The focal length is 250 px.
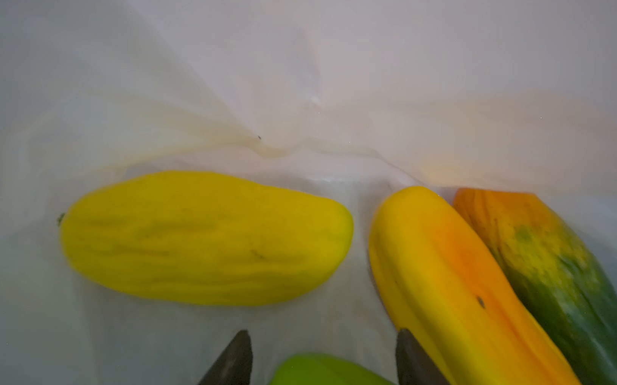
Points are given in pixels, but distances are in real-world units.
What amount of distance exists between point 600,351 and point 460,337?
0.063 meters

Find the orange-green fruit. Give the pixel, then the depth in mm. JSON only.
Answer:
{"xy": [570, 288], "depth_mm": 109}

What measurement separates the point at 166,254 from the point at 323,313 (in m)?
0.079

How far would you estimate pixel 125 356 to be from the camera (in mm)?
117

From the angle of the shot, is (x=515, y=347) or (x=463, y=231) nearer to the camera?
(x=515, y=347)

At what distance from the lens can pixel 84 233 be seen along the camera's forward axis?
0.107 metres

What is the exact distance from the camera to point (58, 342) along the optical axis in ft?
0.385

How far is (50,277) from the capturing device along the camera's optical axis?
0.426 feet

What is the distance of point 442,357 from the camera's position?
97 millimetres

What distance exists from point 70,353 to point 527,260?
8.45 inches

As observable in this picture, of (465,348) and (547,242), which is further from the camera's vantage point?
(547,242)

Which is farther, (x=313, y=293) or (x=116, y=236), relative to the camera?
(x=313, y=293)

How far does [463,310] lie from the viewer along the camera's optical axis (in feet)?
0.314

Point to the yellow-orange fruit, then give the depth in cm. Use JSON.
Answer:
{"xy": [468, 303], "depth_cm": 9.7}

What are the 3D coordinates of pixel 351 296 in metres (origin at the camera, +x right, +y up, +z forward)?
(0.024, -0.054, 0.137)

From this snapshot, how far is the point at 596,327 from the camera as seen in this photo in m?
0.100

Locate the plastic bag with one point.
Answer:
(311, 76)

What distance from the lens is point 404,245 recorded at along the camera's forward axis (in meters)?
0.112

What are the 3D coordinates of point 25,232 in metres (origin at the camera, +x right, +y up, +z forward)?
(-0.145, -0.020, 0.140)

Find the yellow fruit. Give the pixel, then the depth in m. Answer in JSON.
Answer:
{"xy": [205, 239], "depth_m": 0.103}

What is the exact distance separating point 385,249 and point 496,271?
0.161 feet
